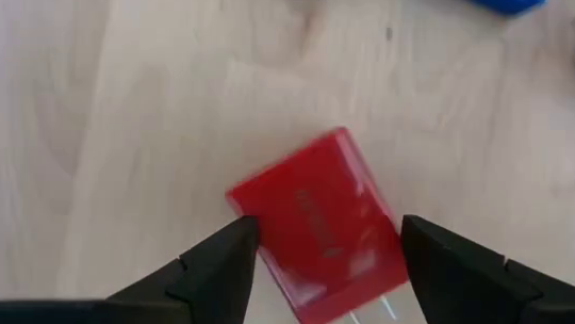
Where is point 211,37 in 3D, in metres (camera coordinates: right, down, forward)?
(-0.027, -0.045, 0.125)

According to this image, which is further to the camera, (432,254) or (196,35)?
(196,35)

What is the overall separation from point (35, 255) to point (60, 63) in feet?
0.24

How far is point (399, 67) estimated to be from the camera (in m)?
0.13

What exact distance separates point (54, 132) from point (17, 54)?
0.03m

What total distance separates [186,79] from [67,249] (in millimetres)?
78

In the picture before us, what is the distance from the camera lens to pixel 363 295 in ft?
0.34

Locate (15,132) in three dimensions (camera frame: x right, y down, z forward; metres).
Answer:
(-0.099, -0.011, 0.126)

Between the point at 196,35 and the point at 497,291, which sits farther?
the point at 196,35

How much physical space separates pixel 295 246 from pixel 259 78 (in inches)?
2.45

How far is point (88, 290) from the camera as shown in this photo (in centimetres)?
13.1

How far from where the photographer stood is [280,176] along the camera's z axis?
0.338 ft

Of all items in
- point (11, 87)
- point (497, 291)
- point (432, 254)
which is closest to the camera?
point (497, 291)

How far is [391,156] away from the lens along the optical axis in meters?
0.13

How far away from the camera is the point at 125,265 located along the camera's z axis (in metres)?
0.13

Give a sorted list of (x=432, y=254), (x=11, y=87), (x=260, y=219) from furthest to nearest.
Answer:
(x=11, y=87), (x=260, y=219), (x=432, y=254)

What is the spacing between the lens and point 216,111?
0.418 ft

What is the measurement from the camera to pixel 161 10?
124 mm

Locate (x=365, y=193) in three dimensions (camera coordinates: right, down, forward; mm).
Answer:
(24, 9, 103)

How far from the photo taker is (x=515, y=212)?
5.26 inches

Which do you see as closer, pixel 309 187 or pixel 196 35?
pixel 309 187

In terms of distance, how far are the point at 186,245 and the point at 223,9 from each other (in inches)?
3.48

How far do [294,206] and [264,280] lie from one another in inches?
1.81
